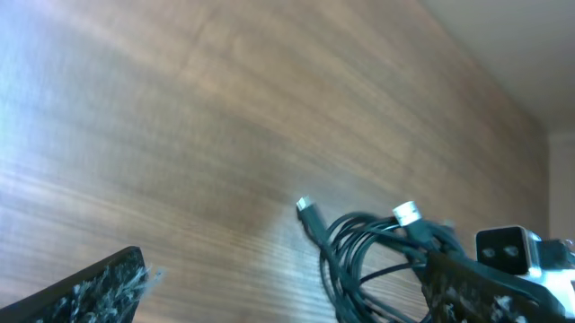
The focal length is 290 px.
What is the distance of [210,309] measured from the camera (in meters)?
0.29

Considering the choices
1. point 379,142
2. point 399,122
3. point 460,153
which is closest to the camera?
point 379,142

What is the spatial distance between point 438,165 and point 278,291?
37.5cm

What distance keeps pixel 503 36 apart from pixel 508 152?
267mm

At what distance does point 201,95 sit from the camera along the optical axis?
0.31 m

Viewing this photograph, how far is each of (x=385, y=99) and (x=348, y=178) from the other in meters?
0.16

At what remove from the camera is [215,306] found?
29.5 centimetres

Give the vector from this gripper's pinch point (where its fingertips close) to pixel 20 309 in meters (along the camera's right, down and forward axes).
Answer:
(-0.052, -0.005, -0.039)

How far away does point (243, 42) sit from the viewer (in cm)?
34.7

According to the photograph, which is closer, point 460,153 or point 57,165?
point 57,165

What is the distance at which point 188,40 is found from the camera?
0.31 m

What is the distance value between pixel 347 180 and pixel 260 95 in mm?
167

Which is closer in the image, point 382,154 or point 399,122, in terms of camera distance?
point 382,154

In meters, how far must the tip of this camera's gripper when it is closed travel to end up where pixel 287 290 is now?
0.27

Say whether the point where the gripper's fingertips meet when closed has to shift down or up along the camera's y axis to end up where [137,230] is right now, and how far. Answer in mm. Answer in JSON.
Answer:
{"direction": "down", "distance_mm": 29}

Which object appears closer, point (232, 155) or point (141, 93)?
point (141, 93)

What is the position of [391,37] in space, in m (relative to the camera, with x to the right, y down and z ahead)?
(0.178, -0.216, 0.499)

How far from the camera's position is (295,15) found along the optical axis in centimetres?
39.3

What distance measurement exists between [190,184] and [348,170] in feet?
0.71

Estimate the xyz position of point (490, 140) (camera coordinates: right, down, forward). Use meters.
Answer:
(0.453, -0.049, 0.647)

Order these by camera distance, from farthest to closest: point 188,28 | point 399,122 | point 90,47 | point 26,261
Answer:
point 399,122 → point 188,28 → point 90,47 → point 26,261

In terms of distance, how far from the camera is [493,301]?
0.07m

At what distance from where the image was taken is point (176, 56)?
0.996 feet

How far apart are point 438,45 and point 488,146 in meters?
0.25

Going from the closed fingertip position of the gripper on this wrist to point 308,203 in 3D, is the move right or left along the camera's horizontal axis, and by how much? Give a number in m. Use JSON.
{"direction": "right", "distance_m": 0.027}

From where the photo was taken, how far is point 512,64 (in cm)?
65.1

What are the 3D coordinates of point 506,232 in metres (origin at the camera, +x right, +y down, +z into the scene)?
(0.186, 0.060, 0.246)
